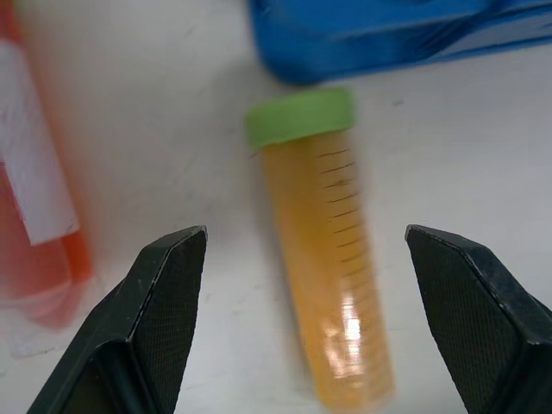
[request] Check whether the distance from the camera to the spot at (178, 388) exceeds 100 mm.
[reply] no
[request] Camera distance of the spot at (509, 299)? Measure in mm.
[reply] The camera is separated from the spot at (509, 299) by 63 mm.
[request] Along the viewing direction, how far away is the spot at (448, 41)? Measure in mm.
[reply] The distance from the camera to the spot at (448, 41) is 114 mm.
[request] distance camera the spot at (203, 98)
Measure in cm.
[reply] The spot at (203, 98) sits 12.5 cm from the camera.
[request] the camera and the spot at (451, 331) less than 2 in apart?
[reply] no
